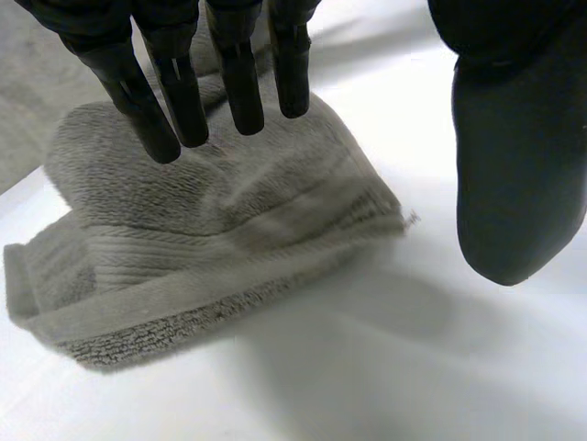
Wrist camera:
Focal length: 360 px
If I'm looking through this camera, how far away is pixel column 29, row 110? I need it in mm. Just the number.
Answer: 601
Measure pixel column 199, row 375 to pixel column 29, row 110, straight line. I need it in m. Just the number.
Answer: 0.599
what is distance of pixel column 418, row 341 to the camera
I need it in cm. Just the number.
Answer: 22.2
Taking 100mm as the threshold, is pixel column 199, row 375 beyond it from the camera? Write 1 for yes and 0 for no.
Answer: 1
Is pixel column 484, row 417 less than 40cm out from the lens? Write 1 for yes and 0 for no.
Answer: 1
